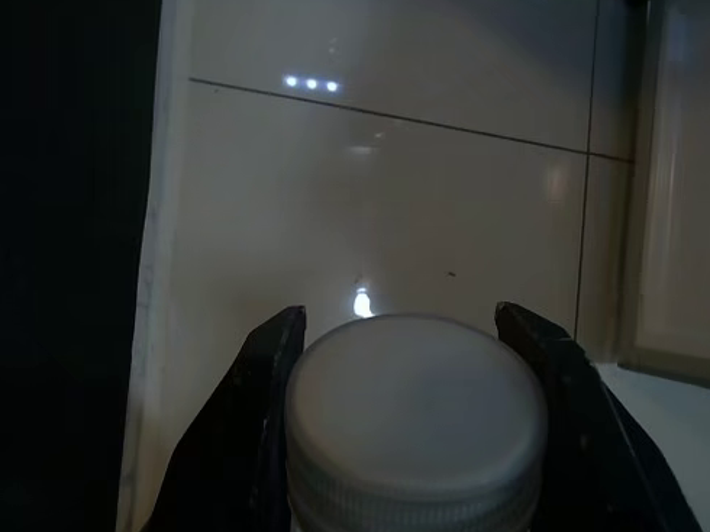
The estimated depth of the tiled floor at (391, 199) from the camera is 73.7 cm.
The distance from the camera to the white-capped bottle at (415, 431) is 7.0 cm.
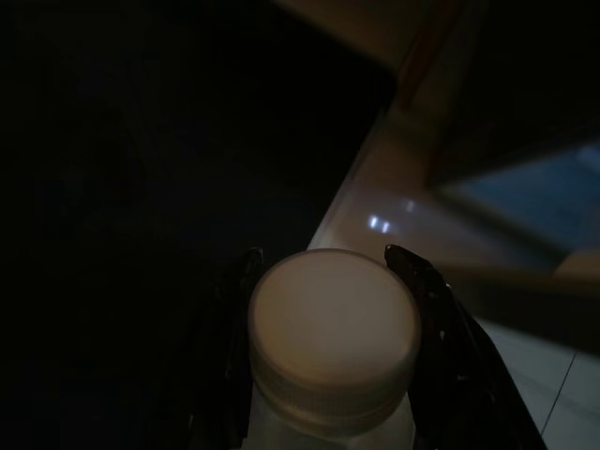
The estimated depth of pixel (385, 51) from the camera is 72.2 cm.
The distance from the camera to pixel (234, 336) is 6.9 cm.
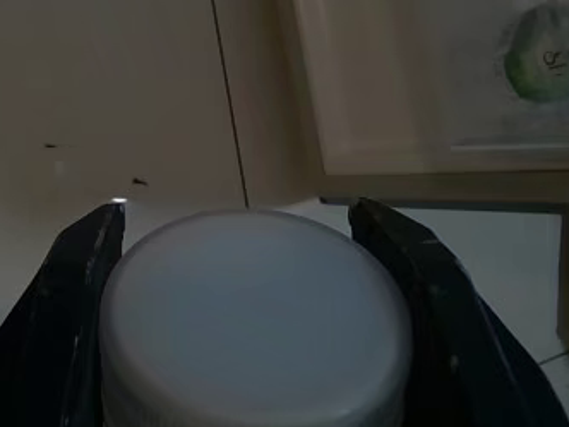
The estimated depth of the white cap at (249, 333) from the camera is 7.6 cm.
The distance from the camera to pixel (393, 252) is 9.1 cm.
